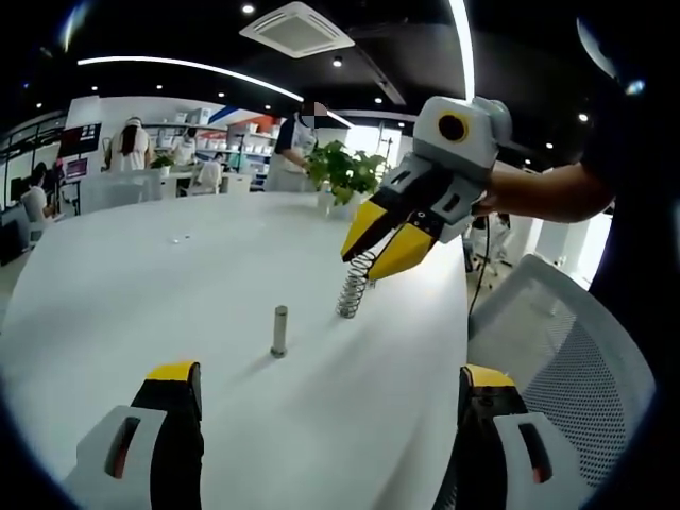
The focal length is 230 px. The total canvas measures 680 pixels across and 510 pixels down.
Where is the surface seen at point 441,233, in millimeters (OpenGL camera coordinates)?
(77, 22, -150)

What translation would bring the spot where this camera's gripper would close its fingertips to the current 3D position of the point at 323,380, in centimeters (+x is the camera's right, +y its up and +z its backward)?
(-1.5, -5.2, -7.6)

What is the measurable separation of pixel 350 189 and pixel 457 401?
0.823 m

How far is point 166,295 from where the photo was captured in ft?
0.794

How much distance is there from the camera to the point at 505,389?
0.064 m

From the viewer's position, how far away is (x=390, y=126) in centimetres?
498.6

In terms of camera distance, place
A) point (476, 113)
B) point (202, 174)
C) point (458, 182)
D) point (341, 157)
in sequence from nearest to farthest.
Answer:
point (476, 113)
point (458, 182)
point (341, 157)
point (202, 174)

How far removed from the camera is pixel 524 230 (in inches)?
142.78

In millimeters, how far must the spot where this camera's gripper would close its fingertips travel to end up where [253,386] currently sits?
105

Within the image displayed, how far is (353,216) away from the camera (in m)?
0.945

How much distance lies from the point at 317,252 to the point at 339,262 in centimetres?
6.8

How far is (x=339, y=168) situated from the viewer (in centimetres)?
85.3

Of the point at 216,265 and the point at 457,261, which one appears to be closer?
the point at 216,265

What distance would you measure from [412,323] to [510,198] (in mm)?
222

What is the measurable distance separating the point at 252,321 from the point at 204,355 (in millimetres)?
77

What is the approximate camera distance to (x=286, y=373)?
191mm

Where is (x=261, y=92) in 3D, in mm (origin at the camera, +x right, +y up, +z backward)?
(-1803, 4174, -4112)

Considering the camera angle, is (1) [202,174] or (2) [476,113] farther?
(1) [202,174]

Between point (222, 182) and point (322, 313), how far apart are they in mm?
3110

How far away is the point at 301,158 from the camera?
144.8 cm

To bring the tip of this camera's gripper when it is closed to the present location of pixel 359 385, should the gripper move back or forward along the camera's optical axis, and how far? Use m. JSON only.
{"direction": "forward", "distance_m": 0.078}

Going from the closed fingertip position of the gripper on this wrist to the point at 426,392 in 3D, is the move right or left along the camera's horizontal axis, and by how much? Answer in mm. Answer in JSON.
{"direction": "right", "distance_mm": 90}

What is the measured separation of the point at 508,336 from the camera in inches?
9.99

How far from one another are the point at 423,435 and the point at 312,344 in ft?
0.494

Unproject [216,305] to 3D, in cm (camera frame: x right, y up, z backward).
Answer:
(-15.4, -5.4, -25.8)

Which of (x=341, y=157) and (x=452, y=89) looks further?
(x=452, y=89)

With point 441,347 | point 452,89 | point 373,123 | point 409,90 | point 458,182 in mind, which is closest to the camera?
point 458,182
